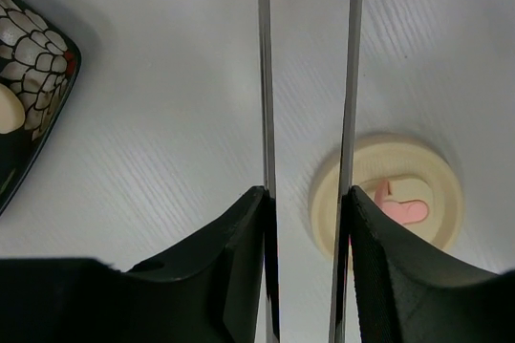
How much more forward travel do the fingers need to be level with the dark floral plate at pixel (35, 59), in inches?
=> 4.6
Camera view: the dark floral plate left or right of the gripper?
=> left
